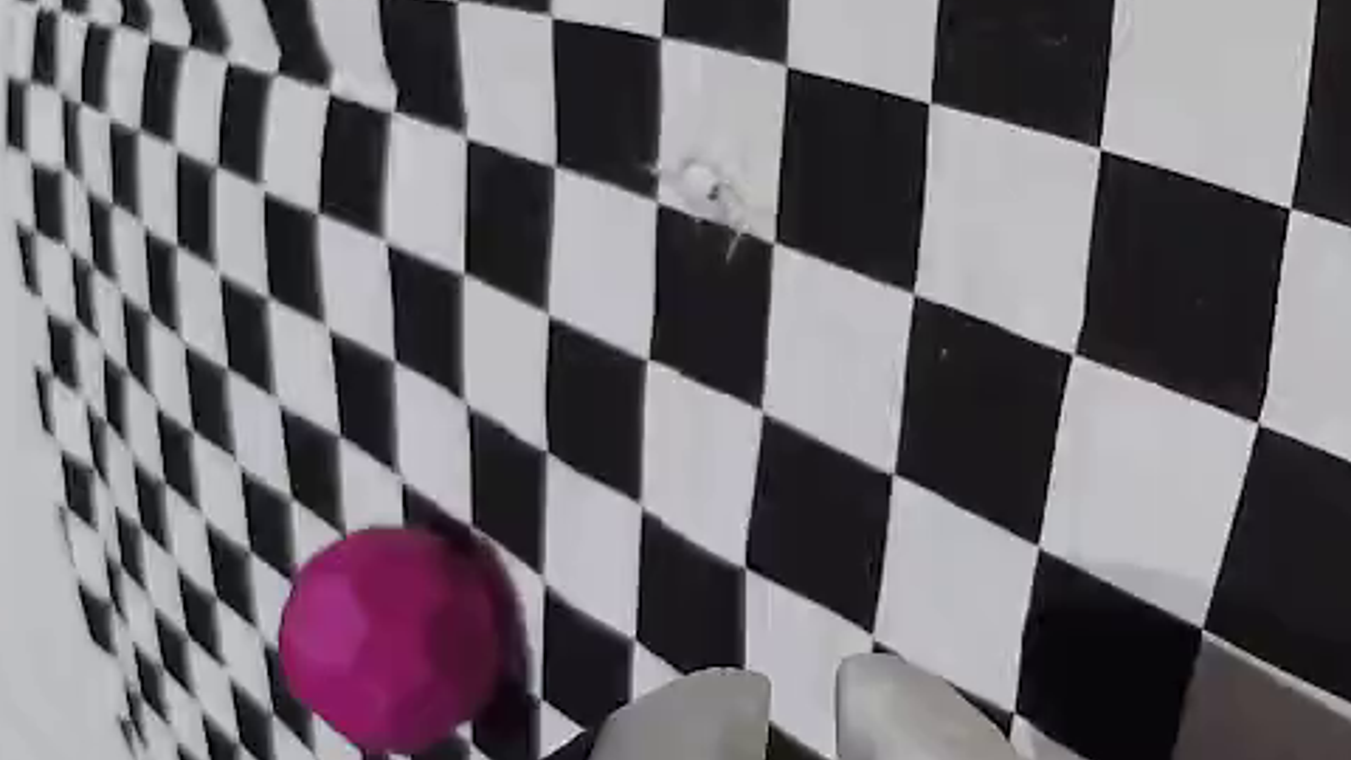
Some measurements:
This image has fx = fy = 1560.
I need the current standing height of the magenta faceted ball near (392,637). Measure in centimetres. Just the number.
3.2
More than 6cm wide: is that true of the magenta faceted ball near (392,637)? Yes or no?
No.
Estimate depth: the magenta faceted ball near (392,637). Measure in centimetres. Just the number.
20.9
